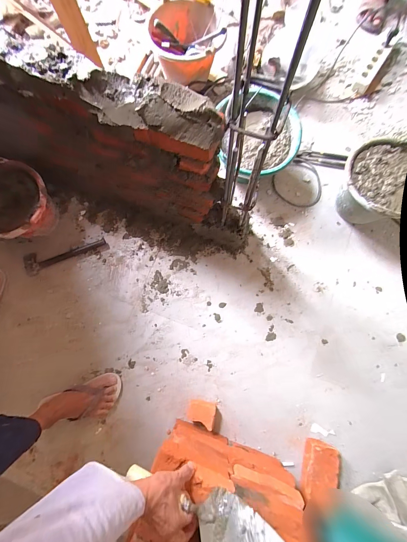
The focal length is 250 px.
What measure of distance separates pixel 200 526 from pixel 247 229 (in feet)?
2.18

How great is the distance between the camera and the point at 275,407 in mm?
727

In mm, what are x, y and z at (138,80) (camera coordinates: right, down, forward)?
(-108, -320, 412)

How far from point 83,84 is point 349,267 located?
0.85 meters

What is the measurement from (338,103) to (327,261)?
2.056ft

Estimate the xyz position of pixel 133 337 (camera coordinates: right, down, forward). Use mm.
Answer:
(-222, 211, 784)

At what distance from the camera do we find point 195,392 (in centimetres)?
74.9

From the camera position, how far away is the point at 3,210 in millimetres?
737

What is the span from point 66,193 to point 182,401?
0.80 meters

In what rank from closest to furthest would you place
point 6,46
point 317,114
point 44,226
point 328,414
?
1. point 6,46
2. point 328,414
3. point 44,226
4. point 317,114

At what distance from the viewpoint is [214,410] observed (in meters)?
0.69

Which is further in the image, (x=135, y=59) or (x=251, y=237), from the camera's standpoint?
(x=135, y=59)

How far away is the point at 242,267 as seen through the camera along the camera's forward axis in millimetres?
822

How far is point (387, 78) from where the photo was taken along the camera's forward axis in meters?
0.94

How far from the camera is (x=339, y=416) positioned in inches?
28.08

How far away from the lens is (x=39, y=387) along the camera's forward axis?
0.75 m

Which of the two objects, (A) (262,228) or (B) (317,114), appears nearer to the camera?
(A) (262,228)

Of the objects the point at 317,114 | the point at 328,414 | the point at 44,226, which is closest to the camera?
the point at 328,414

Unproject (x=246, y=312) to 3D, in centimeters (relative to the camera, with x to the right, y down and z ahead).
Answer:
(13.8, 13.4, 78.9)

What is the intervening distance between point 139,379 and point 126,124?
679 mm

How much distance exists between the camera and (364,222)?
82.2cm

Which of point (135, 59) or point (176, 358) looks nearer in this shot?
point (176, 358)

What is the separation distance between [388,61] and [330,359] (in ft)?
3.77
